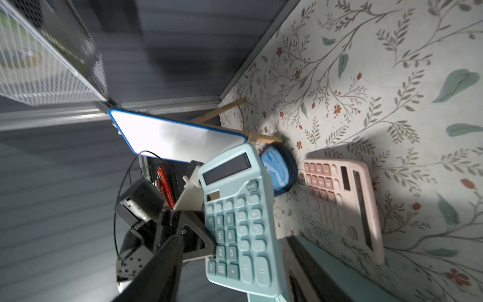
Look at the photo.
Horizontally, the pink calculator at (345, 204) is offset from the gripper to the right.
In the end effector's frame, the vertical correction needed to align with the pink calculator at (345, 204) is 9.8cm down.
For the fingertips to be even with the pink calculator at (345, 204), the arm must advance 13.3cm.
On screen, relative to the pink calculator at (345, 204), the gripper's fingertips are lower.
